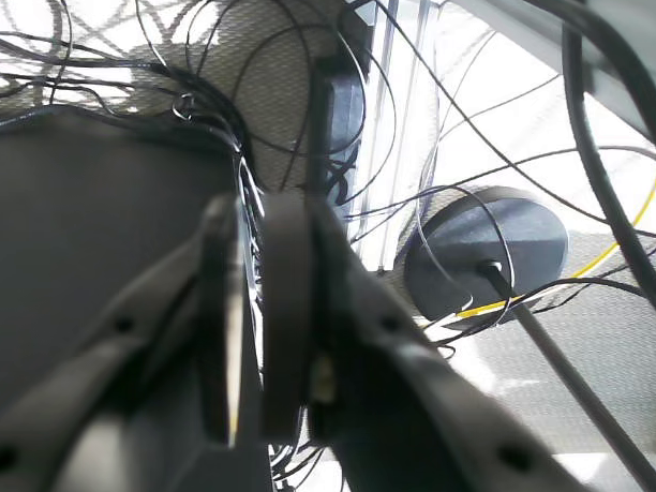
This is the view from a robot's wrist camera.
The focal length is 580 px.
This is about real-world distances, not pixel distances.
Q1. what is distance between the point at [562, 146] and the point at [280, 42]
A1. The distance is about 0.378 m.

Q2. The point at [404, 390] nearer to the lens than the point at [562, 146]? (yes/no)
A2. yes

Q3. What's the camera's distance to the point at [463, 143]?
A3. Roughly 0.735 m from the viewpoint.

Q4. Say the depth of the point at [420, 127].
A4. I'd estimate 0.684 m.

